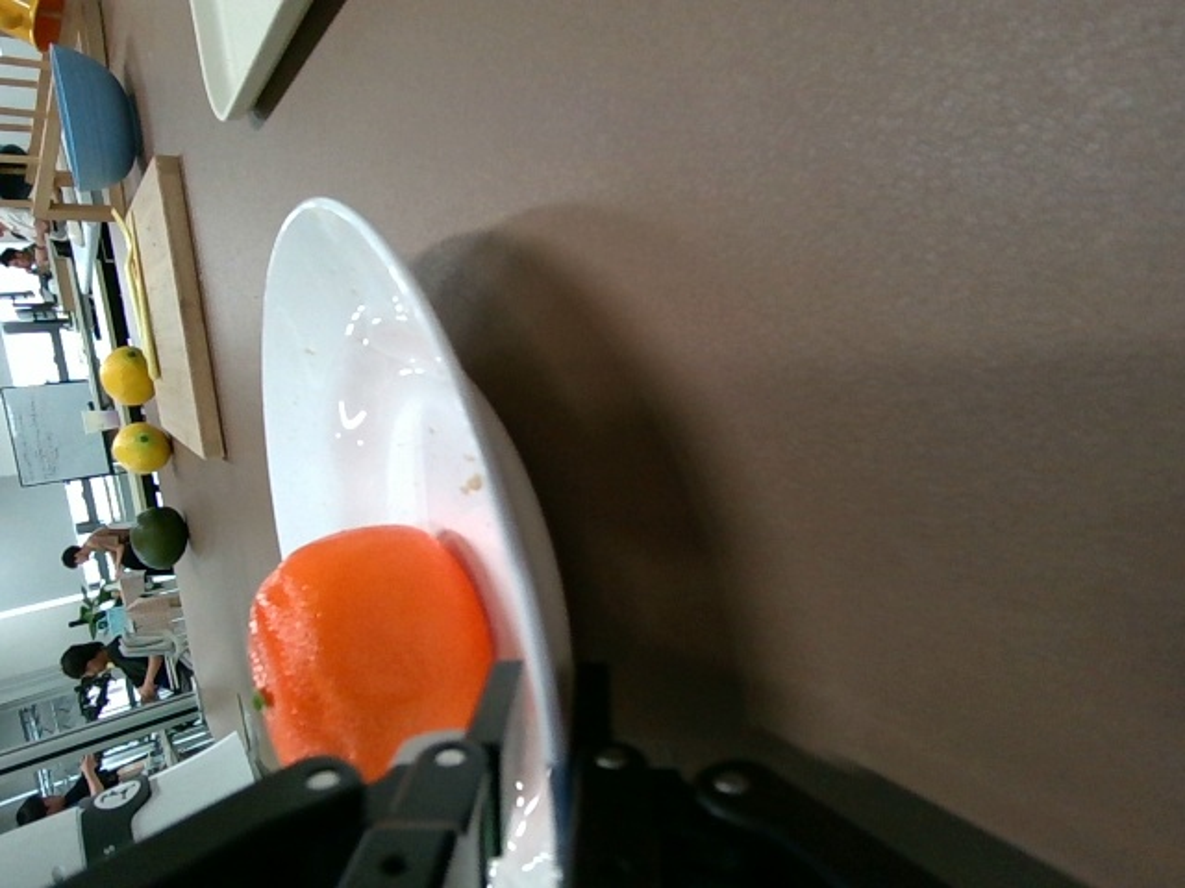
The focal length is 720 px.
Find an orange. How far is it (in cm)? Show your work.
Pixel: (373, 646)
Edges: (257, 689), (484, 613)
Apparent size = sqrt((484 - 257)^2 + (689 - 613)^2) = 239 px
Actual size: about 5.7 cm
Distance = focal length * actual size / apparent size = 720 * 5.7 / 239 = 17.2 cm
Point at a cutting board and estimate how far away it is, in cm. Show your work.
Pixel: (187, 398)
Edges: (150, 161), (194, 453)
Apparent size = sqrt((194 - 150)^2 + (453 - 161)^2) = 295 px
Actual size: about 24.1 cm
Distance = focal length * actual size / apparent size = 720 * 24.1 / 295 = 58.8 cm
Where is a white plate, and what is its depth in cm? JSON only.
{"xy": [384, 435], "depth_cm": 23.6}
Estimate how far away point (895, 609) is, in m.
0.11
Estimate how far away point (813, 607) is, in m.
0.12
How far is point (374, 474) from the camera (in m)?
0.25
